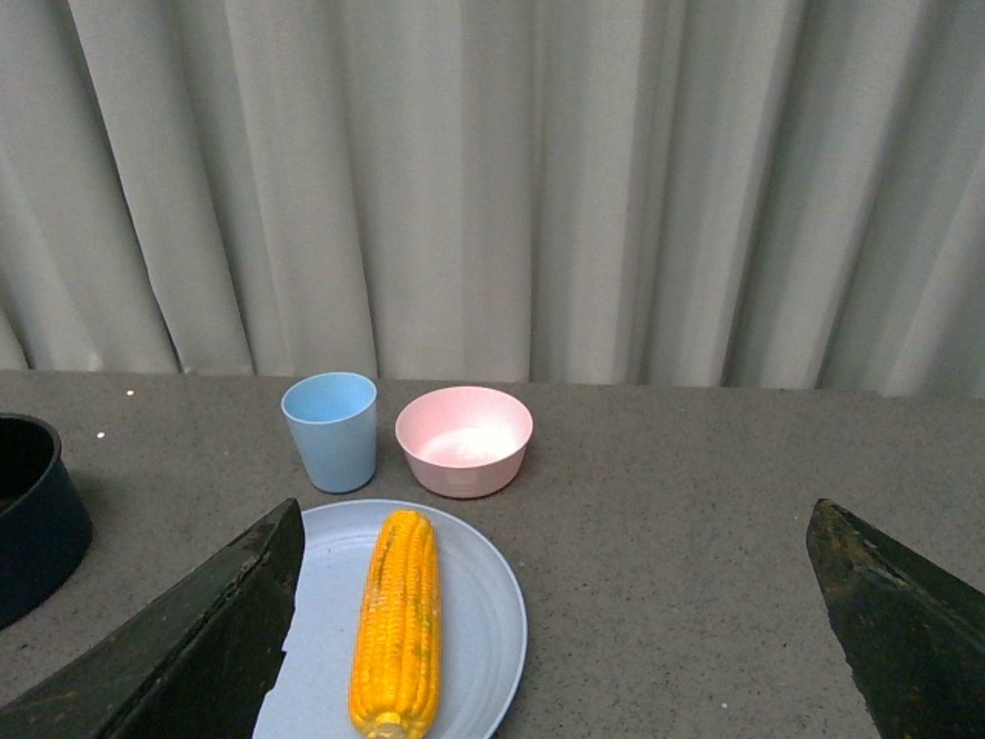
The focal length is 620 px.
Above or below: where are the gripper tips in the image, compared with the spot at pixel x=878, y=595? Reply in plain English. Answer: In the image, the gripper tips are above the spot at pixel x=878, y=595.
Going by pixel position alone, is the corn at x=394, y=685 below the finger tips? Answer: Yes.
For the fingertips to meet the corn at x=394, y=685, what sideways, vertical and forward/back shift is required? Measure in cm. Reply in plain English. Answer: Expressed in the hand's own frame, the displacement to the corn is 6.1 cm to the left, 23.4 cm down and 12.1 cm forward.
